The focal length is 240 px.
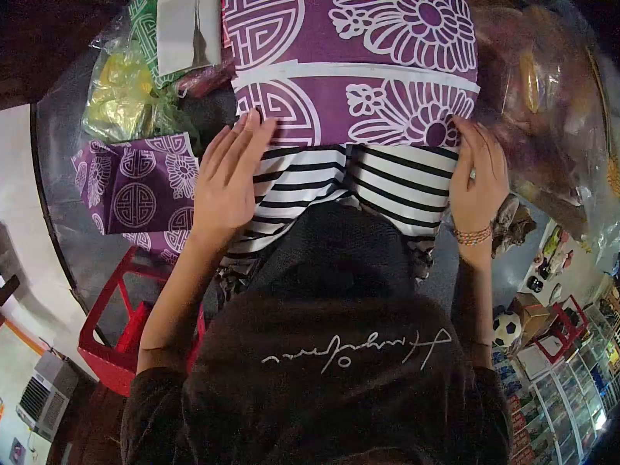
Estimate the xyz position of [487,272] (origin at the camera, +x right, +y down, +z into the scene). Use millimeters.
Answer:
(248, 53, 262)

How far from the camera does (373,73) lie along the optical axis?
0.547 ft

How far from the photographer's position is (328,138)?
0.695 feet

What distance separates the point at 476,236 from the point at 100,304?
0.89 m

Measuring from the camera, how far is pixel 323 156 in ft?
0.86

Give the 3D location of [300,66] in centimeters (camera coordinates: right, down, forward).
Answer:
(-0.6, -14.9, 17.6)

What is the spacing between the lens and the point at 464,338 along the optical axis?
26.2cm

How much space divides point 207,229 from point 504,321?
146.0 centimetres

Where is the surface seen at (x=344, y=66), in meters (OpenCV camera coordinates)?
(0.033, -0.143, 0.169)

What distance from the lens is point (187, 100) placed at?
0.52 m

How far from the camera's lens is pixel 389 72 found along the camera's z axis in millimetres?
164

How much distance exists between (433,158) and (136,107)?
0.69 metres

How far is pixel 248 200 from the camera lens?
249 millimetres

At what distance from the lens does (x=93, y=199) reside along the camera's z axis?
492mm

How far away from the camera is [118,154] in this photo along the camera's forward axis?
509mm
